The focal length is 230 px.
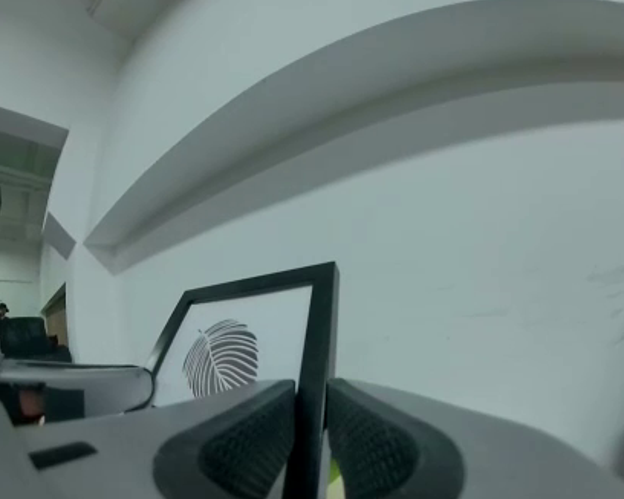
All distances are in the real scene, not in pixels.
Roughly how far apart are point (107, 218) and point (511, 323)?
3.743 feet

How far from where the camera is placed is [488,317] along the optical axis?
29.9 cm

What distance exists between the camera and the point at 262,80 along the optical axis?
13.77 inches

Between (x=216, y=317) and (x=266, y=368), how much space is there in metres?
0.057

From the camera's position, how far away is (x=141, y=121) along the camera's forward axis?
0.602 m

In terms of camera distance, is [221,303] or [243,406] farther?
[221,303]

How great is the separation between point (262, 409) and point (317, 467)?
0.050 m

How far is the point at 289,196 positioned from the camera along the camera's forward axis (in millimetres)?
489

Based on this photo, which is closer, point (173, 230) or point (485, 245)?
point (485, 245)

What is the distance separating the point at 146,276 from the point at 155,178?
1.306 feet

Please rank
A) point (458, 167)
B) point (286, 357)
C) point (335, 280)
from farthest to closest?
point (458, 167)
point (335, 280)
point (286, 357)

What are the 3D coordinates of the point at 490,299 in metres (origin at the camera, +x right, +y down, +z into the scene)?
(0.278, 0.074, 0.302)

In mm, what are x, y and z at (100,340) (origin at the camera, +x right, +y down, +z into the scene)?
(-949, 392, 762)

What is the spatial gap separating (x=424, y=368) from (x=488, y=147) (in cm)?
38.9

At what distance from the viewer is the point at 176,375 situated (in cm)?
13.6

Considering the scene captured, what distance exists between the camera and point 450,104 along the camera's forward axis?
0.362m

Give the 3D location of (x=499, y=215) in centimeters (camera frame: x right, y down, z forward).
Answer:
(29.9, -5.9, 31.1)

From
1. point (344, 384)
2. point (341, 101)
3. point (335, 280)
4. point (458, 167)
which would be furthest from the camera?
point (341, 101)

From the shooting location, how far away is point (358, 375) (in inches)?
14.70

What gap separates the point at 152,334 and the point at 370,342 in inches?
29.51

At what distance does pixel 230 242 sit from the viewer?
0.552 m

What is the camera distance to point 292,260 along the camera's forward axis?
0.466 m

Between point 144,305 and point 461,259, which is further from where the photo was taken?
point 144,305
